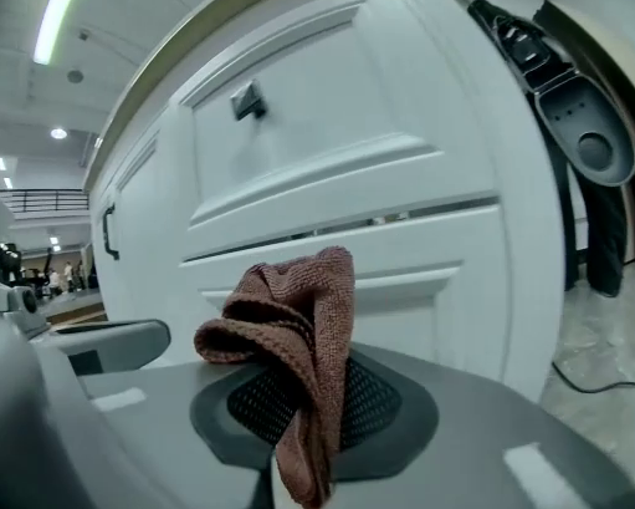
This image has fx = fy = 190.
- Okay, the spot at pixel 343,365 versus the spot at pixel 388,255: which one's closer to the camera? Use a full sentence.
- Comparing the spot at pixel 343,365 with the spot at pixel 388,255, the nearer to the camera is the spot at pixel 343,365.
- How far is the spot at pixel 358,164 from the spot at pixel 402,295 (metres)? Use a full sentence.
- The vector from the spot at pixel 358,164 to the spot at pixel 402,295 has a length of 0.089 m.
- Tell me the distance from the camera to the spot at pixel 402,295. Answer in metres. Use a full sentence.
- In camera coordinates, the spot at pixel 402,295 has a depth of 0.114 m.
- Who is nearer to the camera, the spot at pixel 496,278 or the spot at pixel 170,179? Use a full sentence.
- In this photo, of the spot at pixel 496,278 and the spot at pixel 170,179, the one closer to the camera is the spot at pixel 496,278.
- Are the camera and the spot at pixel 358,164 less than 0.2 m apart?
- yes
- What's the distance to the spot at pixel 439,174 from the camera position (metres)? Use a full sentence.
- The spot at pixel 439,174 appears at a camera distance of 0.093 m.
